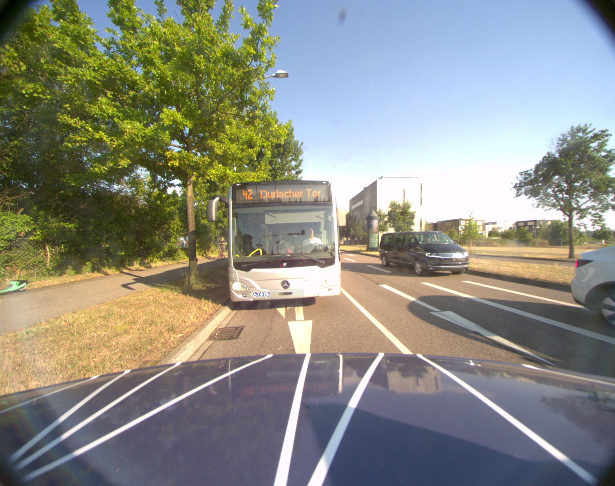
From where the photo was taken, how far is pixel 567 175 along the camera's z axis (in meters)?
16.5

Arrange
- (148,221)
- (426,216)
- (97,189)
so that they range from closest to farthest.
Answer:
(97,189) → (148,221) → (426,216)

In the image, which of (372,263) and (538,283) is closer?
(538,283)

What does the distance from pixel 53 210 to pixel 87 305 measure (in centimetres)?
604

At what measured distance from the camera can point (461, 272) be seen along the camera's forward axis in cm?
835

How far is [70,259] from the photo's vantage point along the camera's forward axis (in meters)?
7.93

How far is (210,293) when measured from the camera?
6456mm

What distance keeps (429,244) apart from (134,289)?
11918mm

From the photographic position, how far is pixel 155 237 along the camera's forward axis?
11783mm

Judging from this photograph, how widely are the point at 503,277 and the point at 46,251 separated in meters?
16.0

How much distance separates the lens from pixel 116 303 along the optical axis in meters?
5.54

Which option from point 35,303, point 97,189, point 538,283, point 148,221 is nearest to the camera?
point 35,303

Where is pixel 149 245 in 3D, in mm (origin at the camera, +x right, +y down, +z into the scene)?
(-8773, 3, 11880)

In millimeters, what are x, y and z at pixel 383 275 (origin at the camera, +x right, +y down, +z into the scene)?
(3565, 1415, 10312)

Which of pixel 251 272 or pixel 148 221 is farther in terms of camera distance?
pixel 148 221

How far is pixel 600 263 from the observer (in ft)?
12.1

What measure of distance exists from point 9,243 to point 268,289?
26.3ft

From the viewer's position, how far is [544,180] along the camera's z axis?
18.1m

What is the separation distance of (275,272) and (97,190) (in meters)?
8.41

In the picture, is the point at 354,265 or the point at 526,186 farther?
the point at 526,186

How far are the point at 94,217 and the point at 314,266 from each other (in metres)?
10.1

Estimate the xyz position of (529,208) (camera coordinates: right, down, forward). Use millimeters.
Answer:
(21133, -3549, 20659)

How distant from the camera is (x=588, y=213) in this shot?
60.7ft
